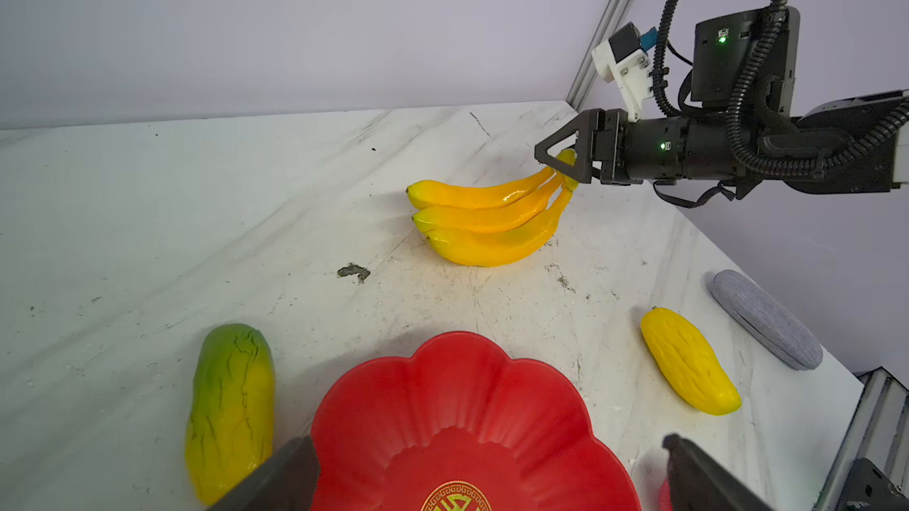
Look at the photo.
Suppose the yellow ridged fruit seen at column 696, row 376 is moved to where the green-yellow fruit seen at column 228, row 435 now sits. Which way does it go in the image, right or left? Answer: left
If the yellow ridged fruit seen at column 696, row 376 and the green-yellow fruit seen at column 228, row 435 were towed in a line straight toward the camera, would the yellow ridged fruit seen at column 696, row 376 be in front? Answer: no
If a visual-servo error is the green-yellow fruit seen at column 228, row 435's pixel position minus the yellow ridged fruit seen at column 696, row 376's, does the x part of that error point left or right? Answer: left
